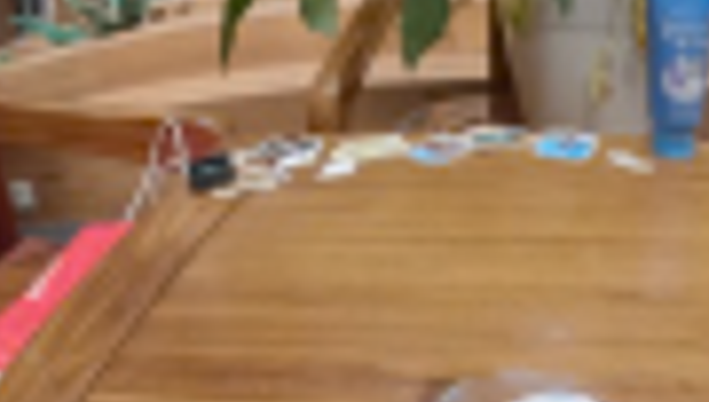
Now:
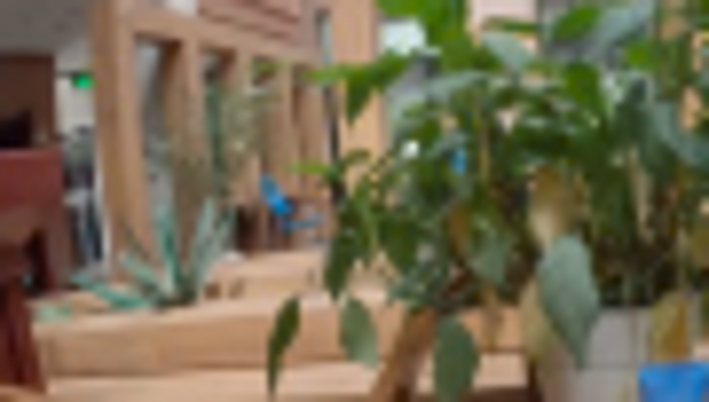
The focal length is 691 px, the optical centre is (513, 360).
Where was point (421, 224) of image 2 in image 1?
out of view
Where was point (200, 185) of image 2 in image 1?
out of view
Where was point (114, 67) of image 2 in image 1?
out of view
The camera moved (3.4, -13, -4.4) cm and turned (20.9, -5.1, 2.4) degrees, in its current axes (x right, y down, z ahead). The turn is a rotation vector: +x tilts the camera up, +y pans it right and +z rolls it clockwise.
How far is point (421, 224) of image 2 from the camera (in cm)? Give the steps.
Same point in image 1: out of view, so can't triangulate
Estimated depth: about 118.8 cm
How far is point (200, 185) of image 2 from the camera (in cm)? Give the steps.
Same point in image 1: out of view, so can't triangulate
Estimated depth: about 548.3 cm
